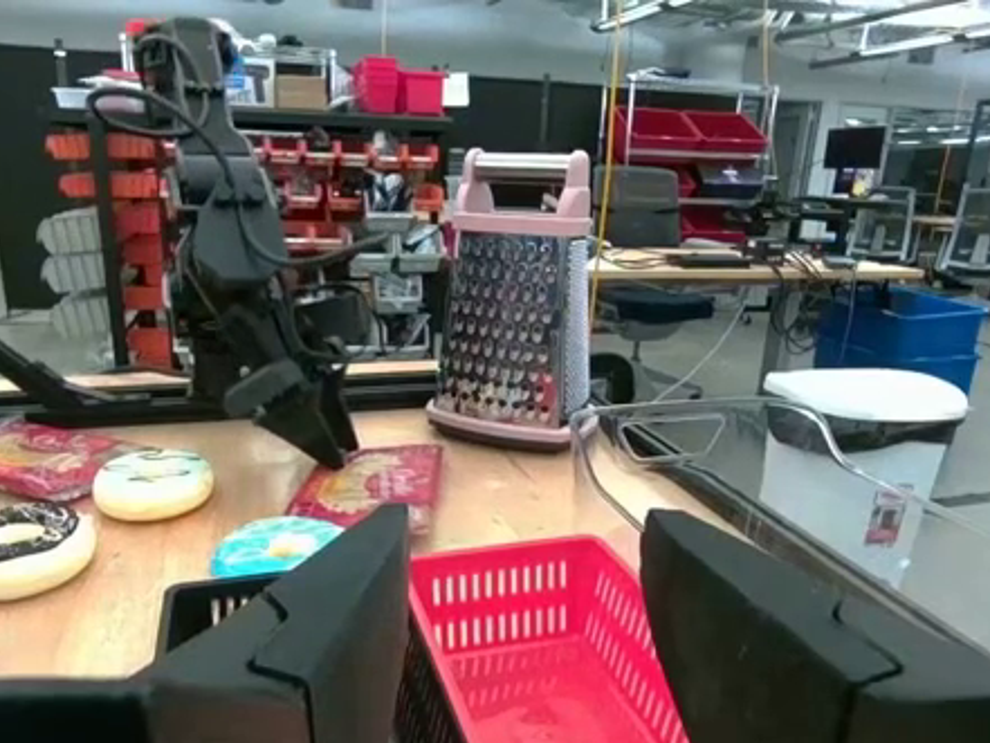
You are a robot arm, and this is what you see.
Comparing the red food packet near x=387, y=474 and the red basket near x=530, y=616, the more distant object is the red food packet.
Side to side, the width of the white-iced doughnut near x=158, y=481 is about 81 millimetres.
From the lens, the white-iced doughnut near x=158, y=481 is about 515 millimetres away.
